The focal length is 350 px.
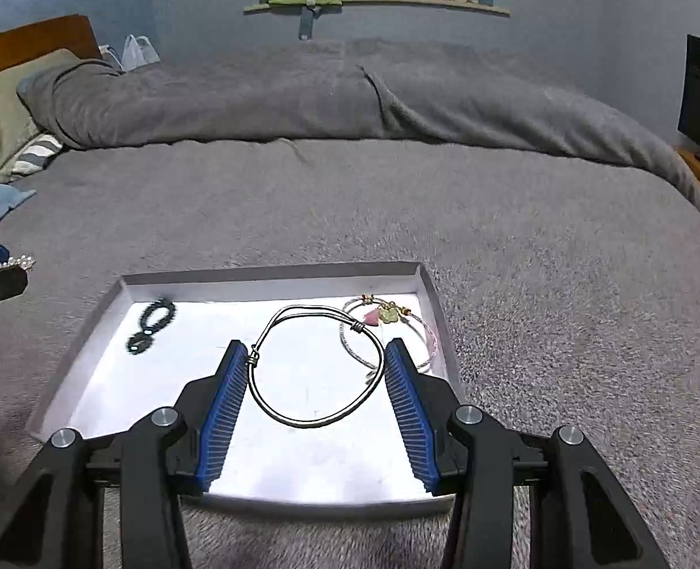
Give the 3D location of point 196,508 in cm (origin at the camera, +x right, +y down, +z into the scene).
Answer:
(-8.9, 14.0, 17.0)

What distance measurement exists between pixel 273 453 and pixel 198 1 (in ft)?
8.098

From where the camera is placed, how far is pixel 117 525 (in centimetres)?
15.1

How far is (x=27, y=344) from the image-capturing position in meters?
0.261

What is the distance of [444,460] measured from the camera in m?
0.071

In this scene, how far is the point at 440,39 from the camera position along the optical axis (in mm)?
1689

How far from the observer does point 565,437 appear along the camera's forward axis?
0.230 feet

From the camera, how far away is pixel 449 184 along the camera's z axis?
0.472 m

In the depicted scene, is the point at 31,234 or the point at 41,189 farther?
the point at 41,189

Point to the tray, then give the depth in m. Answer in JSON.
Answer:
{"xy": [272, 275], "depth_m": 0.298}

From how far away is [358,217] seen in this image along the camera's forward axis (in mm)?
415

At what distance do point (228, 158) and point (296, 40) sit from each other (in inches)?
66.85

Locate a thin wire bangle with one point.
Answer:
(366,388)

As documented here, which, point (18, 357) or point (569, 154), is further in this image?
point (569, 154)

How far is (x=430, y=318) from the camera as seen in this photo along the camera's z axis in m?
0.263

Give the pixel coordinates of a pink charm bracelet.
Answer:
(390,318)

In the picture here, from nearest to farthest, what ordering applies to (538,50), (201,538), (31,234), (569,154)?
(201,538) < (31,234) < (569,154) < (538,50)

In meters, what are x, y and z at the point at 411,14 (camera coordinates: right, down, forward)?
(0.411, -1.565, 1.610)

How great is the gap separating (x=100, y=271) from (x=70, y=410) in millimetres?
202

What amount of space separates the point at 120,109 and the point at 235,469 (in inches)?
36.65

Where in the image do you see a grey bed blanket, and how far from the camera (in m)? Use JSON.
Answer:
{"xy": [548, 289], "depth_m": 0.305}
